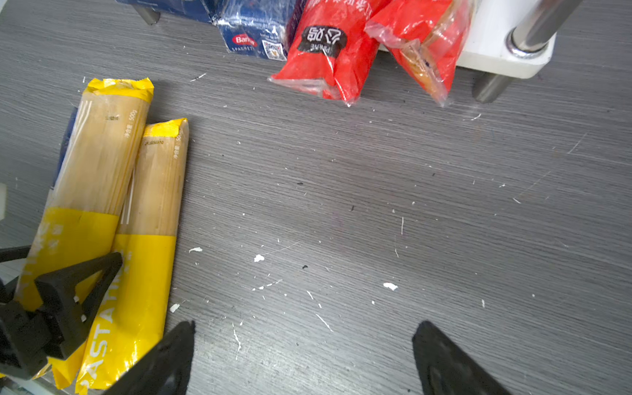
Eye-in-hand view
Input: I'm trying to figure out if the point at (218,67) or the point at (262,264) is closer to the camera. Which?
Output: the point at (262,264)
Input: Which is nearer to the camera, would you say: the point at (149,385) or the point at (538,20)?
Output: the point at (149,385)
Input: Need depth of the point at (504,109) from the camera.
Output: approx. 265 mm
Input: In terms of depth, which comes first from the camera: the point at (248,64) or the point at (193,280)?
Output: the point at (193,280)
